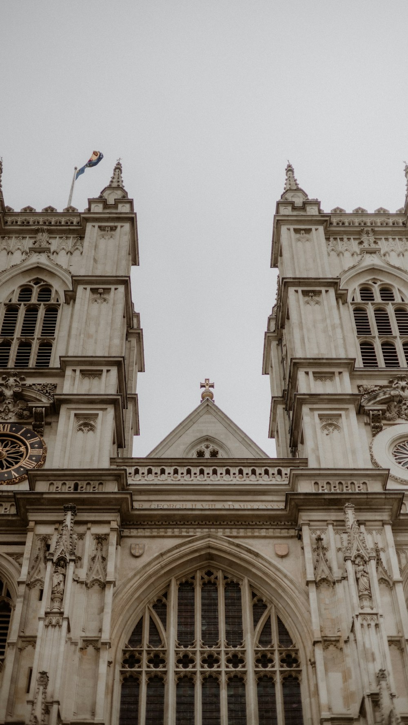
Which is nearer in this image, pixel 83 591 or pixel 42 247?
pixel 83 591

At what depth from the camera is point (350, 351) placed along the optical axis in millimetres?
27984

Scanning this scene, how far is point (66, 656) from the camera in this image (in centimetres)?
1944

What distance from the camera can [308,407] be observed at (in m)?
25.4

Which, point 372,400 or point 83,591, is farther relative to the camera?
point 372,400

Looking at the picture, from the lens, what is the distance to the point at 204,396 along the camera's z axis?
31.2 meters

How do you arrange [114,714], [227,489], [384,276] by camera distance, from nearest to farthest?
[114,714]
[227,489]
[384,276]

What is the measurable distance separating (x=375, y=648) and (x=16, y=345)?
13605 mm

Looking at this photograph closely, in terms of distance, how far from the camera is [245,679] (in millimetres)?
20406

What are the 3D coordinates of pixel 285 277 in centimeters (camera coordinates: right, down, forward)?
(227, -238, 2975)

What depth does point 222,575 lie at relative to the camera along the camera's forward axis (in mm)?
22297

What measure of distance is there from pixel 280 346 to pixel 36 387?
892 cm

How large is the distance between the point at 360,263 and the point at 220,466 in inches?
376

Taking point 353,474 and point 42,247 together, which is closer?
point 353,474

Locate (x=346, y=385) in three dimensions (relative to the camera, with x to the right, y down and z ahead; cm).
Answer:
(348, 57, 2612)

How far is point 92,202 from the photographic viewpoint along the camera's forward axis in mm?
32656

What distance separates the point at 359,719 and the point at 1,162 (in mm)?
22967

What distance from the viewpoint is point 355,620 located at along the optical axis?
19.5 meters

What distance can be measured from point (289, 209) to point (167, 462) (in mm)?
11562

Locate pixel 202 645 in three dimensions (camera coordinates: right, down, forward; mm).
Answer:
(-36, 5560, 20969)

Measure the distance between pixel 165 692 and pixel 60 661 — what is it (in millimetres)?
2453

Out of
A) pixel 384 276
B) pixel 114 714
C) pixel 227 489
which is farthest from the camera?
pixel 384 276

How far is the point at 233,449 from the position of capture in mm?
28375
